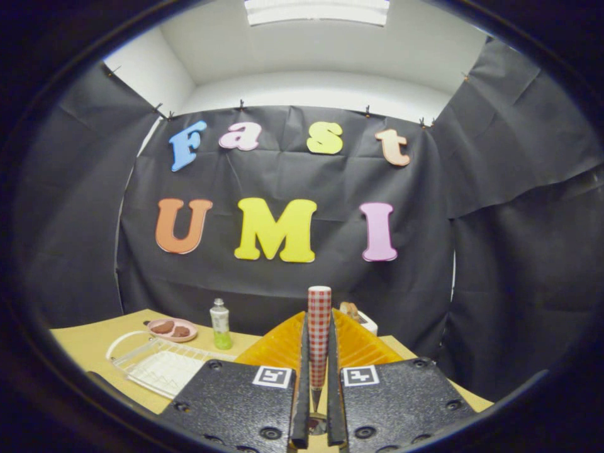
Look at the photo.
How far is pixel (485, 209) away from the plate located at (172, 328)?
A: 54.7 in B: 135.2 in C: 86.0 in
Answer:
A
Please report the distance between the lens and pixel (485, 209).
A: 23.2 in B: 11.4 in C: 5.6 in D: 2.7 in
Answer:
A
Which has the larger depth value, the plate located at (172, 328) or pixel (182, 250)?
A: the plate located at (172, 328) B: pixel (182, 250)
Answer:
B
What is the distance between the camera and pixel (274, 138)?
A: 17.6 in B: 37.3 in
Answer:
B
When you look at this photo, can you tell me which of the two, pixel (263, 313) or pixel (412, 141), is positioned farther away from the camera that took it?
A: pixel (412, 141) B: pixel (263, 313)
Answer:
A
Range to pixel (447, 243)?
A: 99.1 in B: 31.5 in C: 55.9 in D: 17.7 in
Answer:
B
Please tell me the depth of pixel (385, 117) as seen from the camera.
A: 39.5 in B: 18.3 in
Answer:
A
